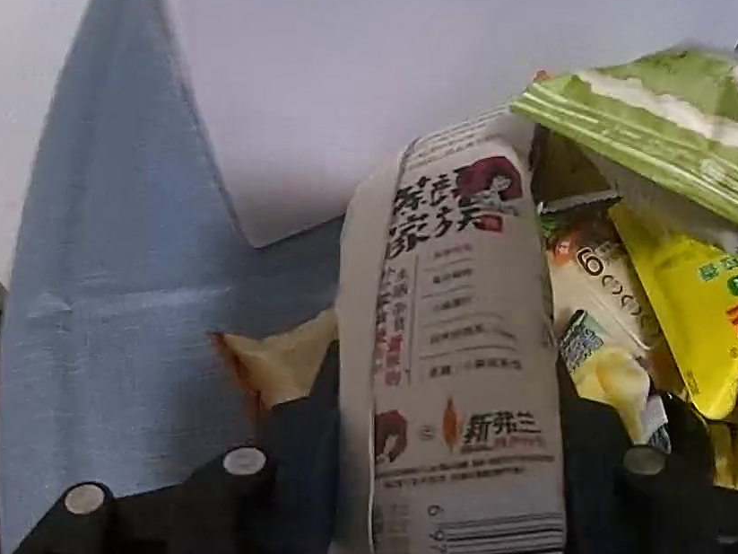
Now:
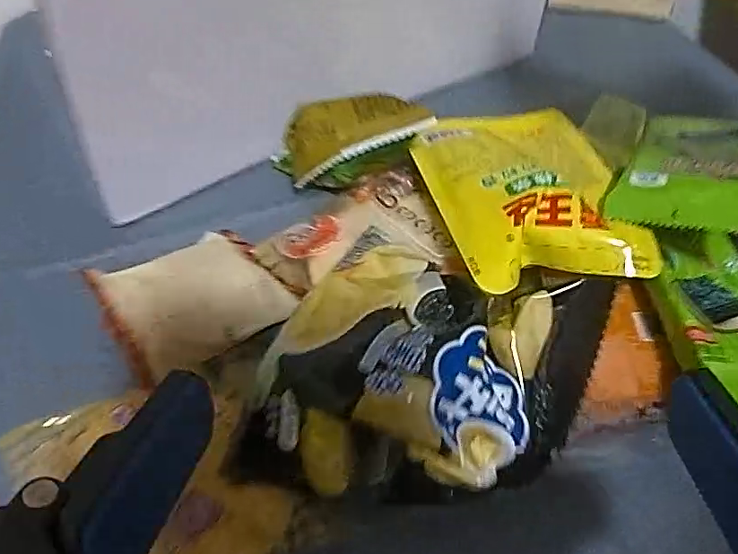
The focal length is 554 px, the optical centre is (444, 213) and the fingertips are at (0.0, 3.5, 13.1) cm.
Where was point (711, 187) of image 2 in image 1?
out of view
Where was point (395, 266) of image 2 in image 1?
[617, 386]
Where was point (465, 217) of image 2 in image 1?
[683, 321]
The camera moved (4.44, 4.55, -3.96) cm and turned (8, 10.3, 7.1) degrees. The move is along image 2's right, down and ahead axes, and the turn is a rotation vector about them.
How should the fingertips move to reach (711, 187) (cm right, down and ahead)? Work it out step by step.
Match in image 1: out of view, so can't triangulate
Depth ≈ 20.0 cm
Right of the camera ≈ 10.6 cm
Down from the camera ≈ -1.0 cm
From the fingertips = (right, down, depth) - fingertips = (10.6, -1.0, 20.0) - (0.0, 3.5, 13.1) = (10.6, -4.5, 6.9) cm
Between the fingers? no
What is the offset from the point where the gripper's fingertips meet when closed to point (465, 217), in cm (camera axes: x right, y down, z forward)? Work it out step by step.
Match in image 1: (683, 321)
Lens distortion: large, but it has little effect on this depth
Corrected for the turn = (683, 321) rotated by (-8, -10.3, -7.1) degrees = (594, 371)
Parallax in y = 371 - 217 = 154 px
Pixels from centre = 371 - 213 = 158 px
Depth = (focal length * move down - pixels from centre * move ahead) / parallax = (554 * 4.55 - 158 * (-3.96)) / 154 = (2520.7 - (-625.68)) / 154 = 3146.38 / 154 = 20.4 cm
Right of the camera = (x - centre x) * depth / focal length = (465 - 444) * 20.4 / 554 = 0.8 cm
Down from the camera = (y - centre y) * depth / focal length = (217 - 213) * 20.4 / 554 = 0.1 cm
From the fingertips = (right, down, depth) - fingertips = (0.8, 0.1, 20.4) - (0.0, 3.5, 13.1) = (0.8, -3.4, 7.3) cm
Between the fingers? no
